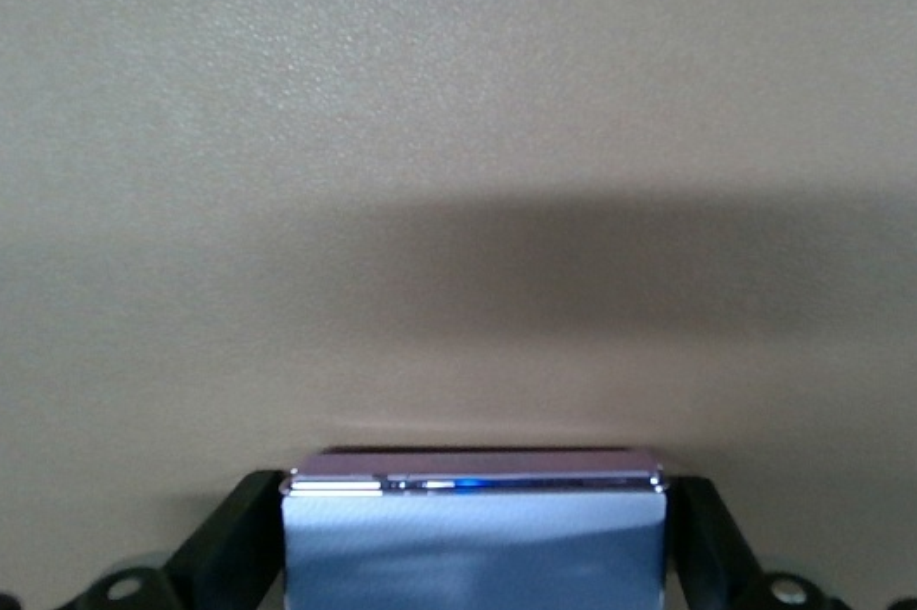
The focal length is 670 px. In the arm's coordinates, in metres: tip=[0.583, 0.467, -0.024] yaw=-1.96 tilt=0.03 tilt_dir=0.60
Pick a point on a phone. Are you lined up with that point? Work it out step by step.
Phone: at (476, 569)
Where the gripper would land: (486, 494)
Gap right in the picture ≈ 0.002 m
Gap up in the picture ≈ 0.004 m
Picture right, in the arm's axes = (cos(yaw), sin(yaw)) = (cos(-1.96), sin(-1.96)) = (-0.379, -0.925)
Picture up, in the arm's axes = (-sin(yaw), cos(yaw)) = (0.925, -0.379)
Move = gap right · picture right + gap up · picture up = 0.002 · (-0.379, -0.925) + 0.004 · (0.925, -0.379) = (0.003, -0.003) m
New position = tip + move = (0.583, 0.467) + (0.003, -0.003) = (0.586, 0.464) m
Distance to move = √(0.003² + (-0.003)²) = 0.004 m
Lined up (within 0.02 m)? 0.004 < 0.02, so yes
